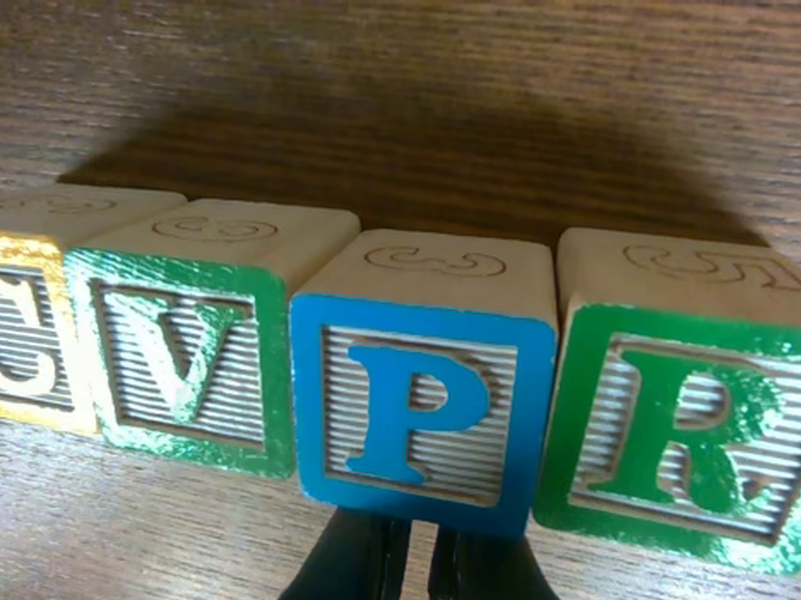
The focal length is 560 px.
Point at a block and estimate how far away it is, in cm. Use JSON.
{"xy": [728, 375], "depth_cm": 5.6}
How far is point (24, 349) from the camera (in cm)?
7.8
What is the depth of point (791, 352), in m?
0.05
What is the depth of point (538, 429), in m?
0.06
